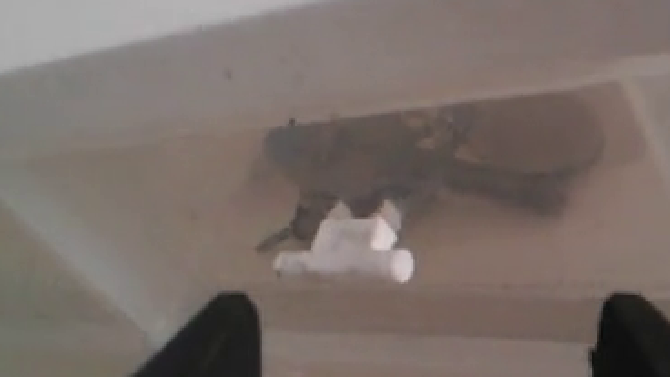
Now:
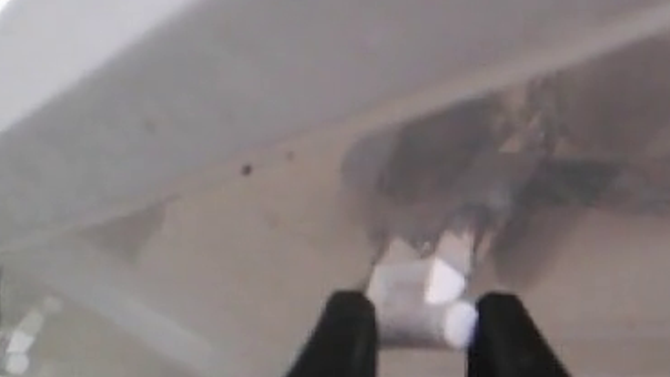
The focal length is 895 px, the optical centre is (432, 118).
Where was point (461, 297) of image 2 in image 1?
[397, 247]
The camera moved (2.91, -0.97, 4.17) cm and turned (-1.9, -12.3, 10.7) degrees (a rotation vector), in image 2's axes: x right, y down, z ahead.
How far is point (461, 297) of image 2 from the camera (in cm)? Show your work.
In image 1: (397, 247)
Lens distortion: small
Without the rotation = (397, 247) rotated by (1.9, 12.3, -10.7) degrees = (612, 205)
Shift in x = 612 - 461 = 151 px
Pixels from centre = 612 - 432 = 180 px
Depth = (focal length * move right - pixels from centre * move ahead) / shift = (895 * 2.91 - 180 * 4.17) / 151 = (2604.45 - 750.6) / 151 = 1853.85 / 151 = 12.3 cm
